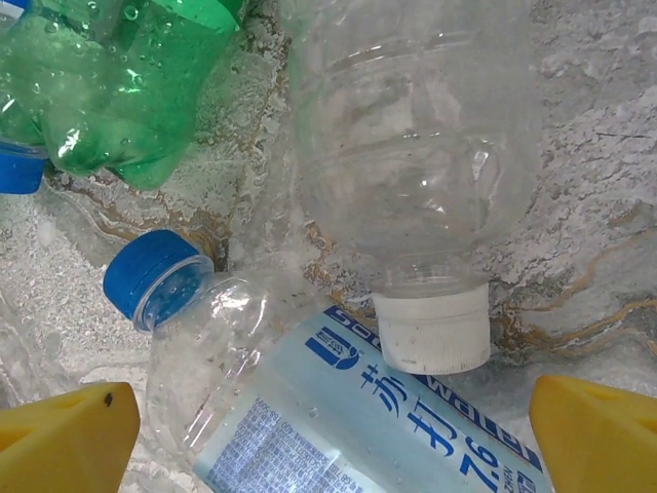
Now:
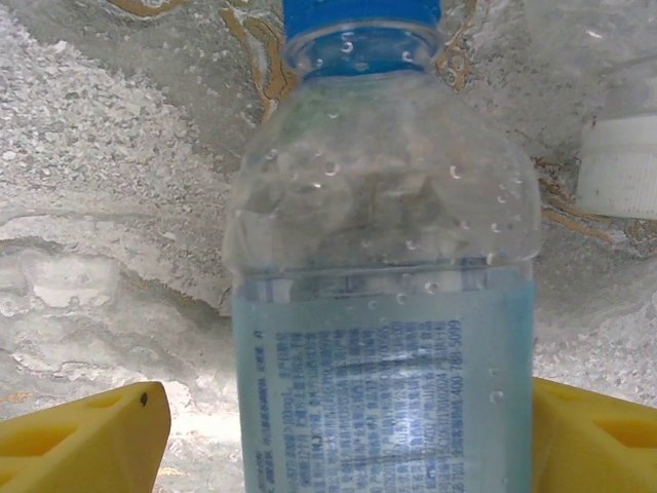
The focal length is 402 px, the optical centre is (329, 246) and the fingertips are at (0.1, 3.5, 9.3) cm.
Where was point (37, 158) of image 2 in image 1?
[99, 333]
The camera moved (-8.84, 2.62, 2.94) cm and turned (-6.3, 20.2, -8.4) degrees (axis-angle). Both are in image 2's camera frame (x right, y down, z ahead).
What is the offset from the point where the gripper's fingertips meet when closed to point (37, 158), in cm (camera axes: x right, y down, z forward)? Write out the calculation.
Same point in image 1: (99, 333)
Lens distortion: small
Corrected for the turn = (99, 333) rotated by (6.3, -20.2, 8.4) degrees = (-155, 251)
Parallax in x = -155 - 37 = -192 px
Pixels from centre = -155 - 329 = -484 px
Depth = (focal length * move right - pixels from centre * move ahead) / parallax = (402 * (-8.84) - (-484) * 2.94) / (-192) = (-3553.68 - (-1422.96)) / (-192) = -2130.72 / (-192) = 11.1 cm
Right of the camera: about -8.2 cm
Down from the camera: about -2.5 cm
Offset = (right, down, depth) - fingertips = (-8.2, -2.5, 11.1) - (0.1, 3.5, 9.3) = (-8.3, -6.0, 1.8) cm
Would closing now pinch that exact spot? no
